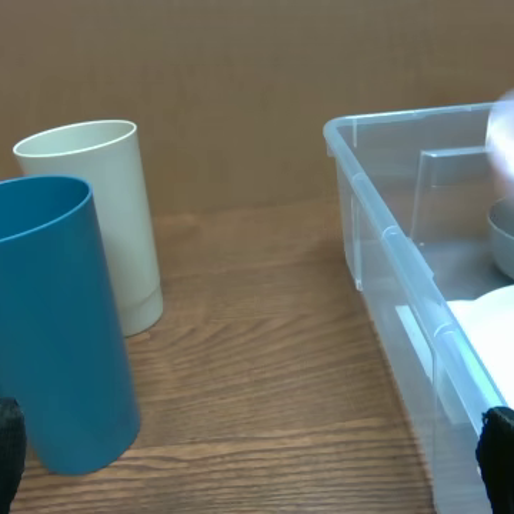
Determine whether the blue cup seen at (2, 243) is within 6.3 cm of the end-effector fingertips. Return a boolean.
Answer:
False
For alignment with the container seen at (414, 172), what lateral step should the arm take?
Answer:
15.1 cm to the right
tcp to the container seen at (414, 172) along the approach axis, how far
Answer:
Roughly 36.5 cm
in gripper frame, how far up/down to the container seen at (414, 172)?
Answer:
4.9 cm down
